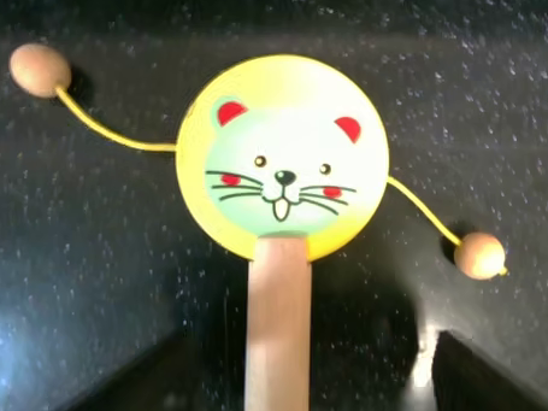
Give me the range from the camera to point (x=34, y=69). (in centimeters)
10.1 cm
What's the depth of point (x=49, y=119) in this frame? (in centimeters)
10.9 cm
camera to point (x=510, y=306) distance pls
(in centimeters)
10.6 cm
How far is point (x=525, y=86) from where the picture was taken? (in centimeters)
10.6 cm
